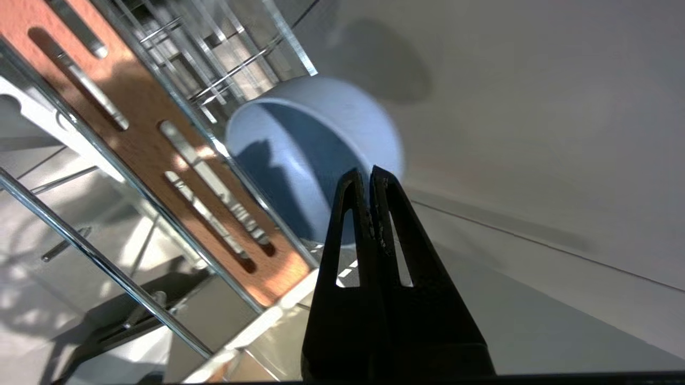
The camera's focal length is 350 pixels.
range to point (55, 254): 27.4 inches
